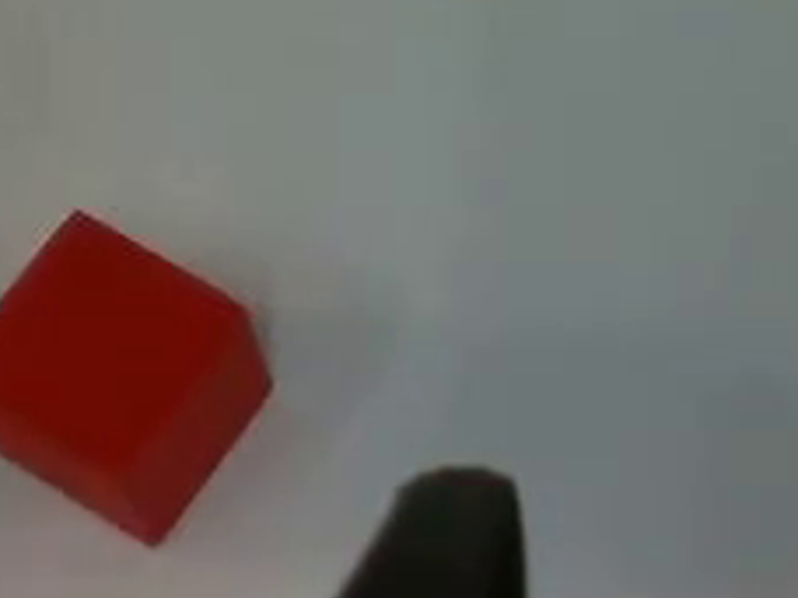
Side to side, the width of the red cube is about 62 millimeters.
